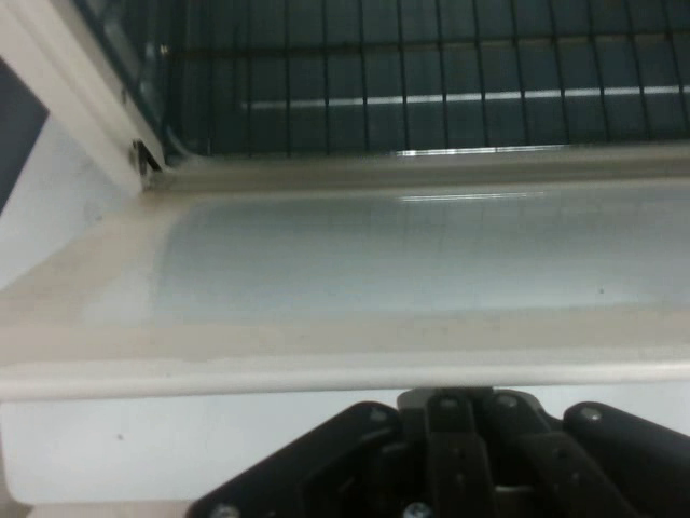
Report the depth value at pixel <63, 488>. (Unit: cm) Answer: It's 38.3 cm away.
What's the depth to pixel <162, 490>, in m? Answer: Somewhere near 0.381 m.
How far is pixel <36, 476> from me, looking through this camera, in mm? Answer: 383 mm.
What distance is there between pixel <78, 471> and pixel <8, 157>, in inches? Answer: That's roughly 8.4 in.
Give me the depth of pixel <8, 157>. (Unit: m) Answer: That's 0.444 m.
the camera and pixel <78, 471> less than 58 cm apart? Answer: Yes.
